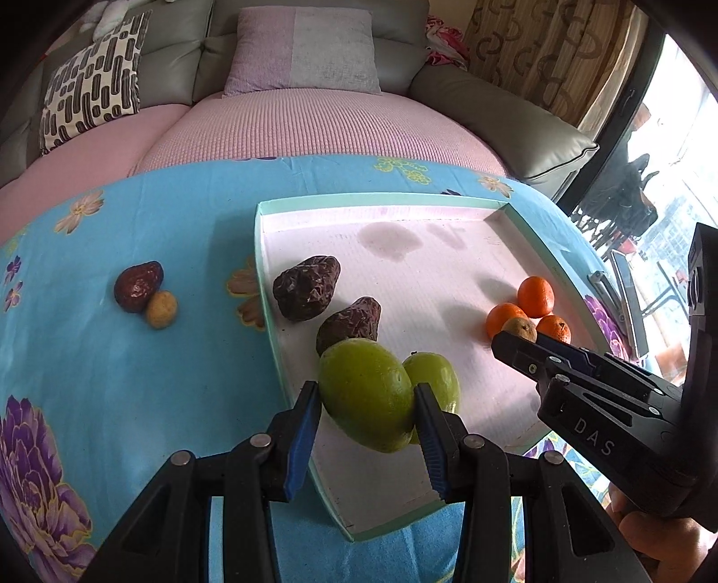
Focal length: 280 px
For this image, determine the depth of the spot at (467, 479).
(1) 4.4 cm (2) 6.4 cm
(2) 6.4 cm
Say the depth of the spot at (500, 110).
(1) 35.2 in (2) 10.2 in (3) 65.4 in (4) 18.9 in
(4) 18.9 in
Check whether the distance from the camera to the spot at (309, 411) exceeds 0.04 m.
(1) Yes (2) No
(1) Yes
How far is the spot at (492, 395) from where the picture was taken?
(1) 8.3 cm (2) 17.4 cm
(2) 17.4 cm
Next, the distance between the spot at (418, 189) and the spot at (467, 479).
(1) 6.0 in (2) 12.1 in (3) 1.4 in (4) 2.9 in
(2) 12.1 in
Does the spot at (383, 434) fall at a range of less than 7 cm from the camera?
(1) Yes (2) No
(2) No
